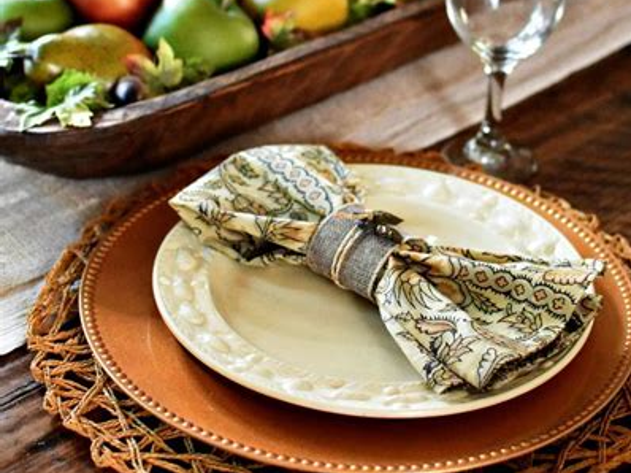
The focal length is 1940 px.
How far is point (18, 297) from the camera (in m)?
1.186
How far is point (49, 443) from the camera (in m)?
1.075
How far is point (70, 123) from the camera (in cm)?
123.4
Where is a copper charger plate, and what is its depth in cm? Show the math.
Location: (332, 434)
Edge pixels: (89, 343), (617, 386)
Size in pixels = sqrt((617 - 89)^2 + (386 - 343)^2) = 530 px
Actual size ≈ 29.5 cm
Distance = focal length * actual size / size in pixels = 1940 * 29.5 / 530 = 108.0 cm
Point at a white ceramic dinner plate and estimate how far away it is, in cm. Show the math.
Location: (335, 323)
Edge pixels: (179, 338), (576, 256)
Size in pixels = sqrt((576 - 179)^2 + (338 - 256)^2) = 405 px
Actual size ≈ 23.8 cm
Distance = focal length * actual size / size in pixels = 1940 * 23.8 / 405 = 114.0 cm
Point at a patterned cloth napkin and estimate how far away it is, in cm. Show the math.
Location: (393, 269)
Edge pixels: (200, 180), (571, 345)
Size in pixels = sqrt((571 - 200)^2 + (345 - 180)^2) = 406 px
Actual size ≈ 23.8 cm
Distance = focal length * actual size / size in pixels = 1940 * 23.8 / 406 = 113.7 cm
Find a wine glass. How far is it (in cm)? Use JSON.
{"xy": [504, 11], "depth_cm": 131.9}
